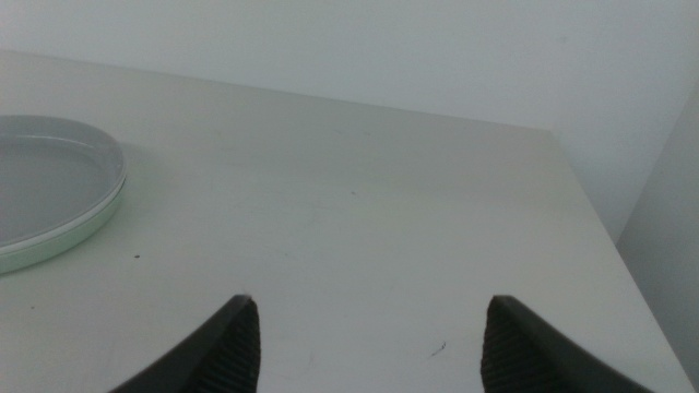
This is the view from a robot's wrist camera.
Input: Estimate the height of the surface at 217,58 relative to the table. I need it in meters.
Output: 0.026
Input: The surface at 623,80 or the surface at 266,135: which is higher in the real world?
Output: surface at 623,80
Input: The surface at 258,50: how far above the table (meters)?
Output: 0.044
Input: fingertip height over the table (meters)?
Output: 0.151
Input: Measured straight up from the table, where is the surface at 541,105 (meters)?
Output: 0.028
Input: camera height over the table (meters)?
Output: 0.241
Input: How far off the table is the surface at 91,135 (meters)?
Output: 0.023
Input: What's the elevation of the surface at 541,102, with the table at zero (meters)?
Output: 0.031
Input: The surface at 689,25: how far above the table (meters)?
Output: 0.143
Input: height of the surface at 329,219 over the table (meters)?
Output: 0.000
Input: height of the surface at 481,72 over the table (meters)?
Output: 0.057
